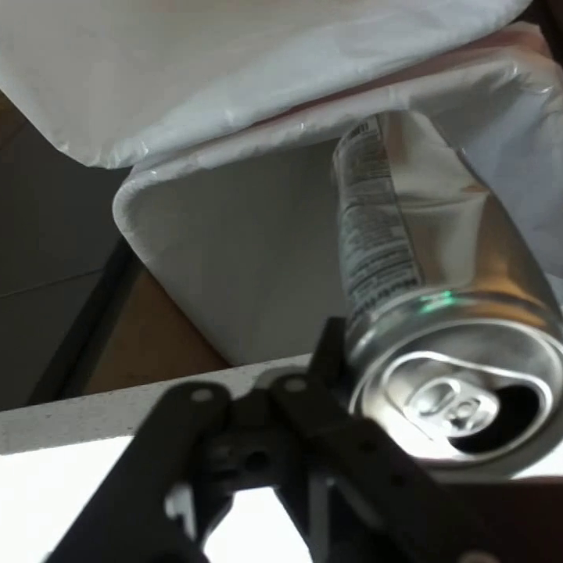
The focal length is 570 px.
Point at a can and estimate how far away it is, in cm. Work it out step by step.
Position in the image: (460, 345)
Opposite edges: (348, 302), (550, 288)
Apparent size = √((550 - 348)² + (302 - 288)²) = 202 px
True size ≈ 5.0 cm
Distance = focal length · true size / apparent size = 570 · 5.0 / 202 = 14.1 cm
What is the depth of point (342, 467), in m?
0.093
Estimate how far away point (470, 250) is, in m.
0.145
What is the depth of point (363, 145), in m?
0.215
